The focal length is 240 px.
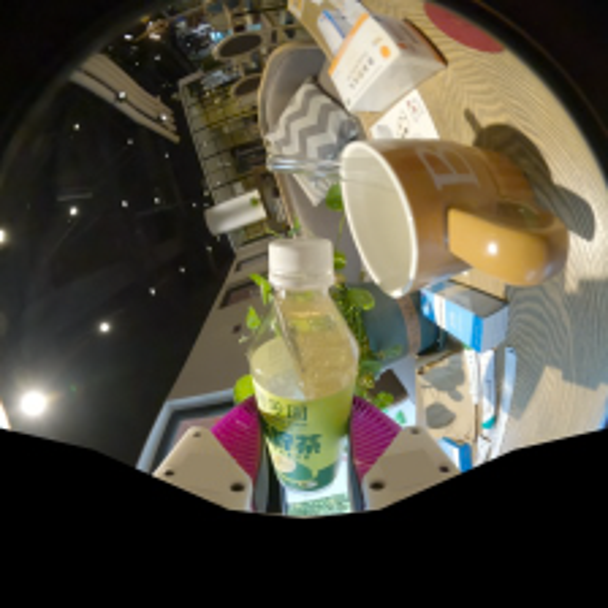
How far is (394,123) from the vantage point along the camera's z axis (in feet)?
0.701

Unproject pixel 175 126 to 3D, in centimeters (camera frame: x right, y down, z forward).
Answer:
(-323.5, -437.7, 386.7)

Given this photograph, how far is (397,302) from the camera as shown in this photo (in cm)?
28.6

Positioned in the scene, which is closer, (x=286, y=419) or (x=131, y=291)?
(x=286, y=419)

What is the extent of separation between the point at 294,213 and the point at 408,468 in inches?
50.74

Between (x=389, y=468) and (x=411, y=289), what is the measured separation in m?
0.082

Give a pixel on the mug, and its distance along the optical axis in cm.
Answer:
(449, 213), 7.7 cm

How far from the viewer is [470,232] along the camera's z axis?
0.066 m

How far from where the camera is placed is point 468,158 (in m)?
0.081

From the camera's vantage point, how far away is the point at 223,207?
14.606 ft

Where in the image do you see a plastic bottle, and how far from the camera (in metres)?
(305, 367), 0.094 metres

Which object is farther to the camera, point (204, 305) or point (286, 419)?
point (204, 305)

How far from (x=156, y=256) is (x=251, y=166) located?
3303mm

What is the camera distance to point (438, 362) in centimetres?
28.2

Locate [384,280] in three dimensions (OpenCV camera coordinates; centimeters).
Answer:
(4.7, -1.3, 13.7)

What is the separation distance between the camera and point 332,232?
1.238 metres

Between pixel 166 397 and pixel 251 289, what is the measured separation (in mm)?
2576

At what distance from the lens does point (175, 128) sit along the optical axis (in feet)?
12.783

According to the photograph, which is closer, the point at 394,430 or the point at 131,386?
the point at 394,430
